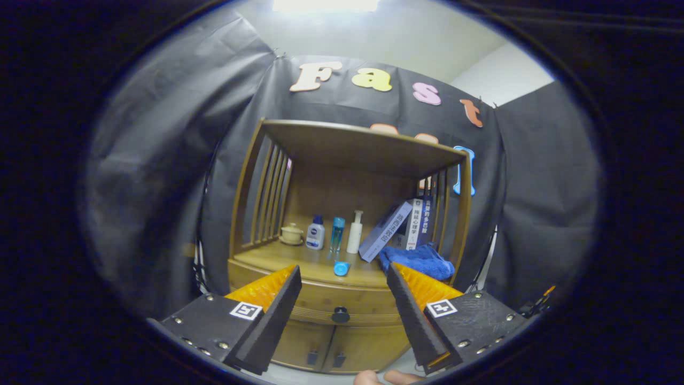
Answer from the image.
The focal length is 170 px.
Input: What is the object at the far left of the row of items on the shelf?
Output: It is a small cream-coloured pot with a lid.
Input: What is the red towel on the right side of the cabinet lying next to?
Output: The towel is actually blue, not red, and it lies next to the books.
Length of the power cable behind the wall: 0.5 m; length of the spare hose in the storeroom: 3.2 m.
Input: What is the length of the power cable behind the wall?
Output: 0.5 m
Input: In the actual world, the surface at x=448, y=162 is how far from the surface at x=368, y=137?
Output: about 25.8cm
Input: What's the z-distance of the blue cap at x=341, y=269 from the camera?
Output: about 36.1cm
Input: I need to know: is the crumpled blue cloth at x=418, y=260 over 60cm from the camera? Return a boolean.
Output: false
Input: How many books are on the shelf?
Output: Three books
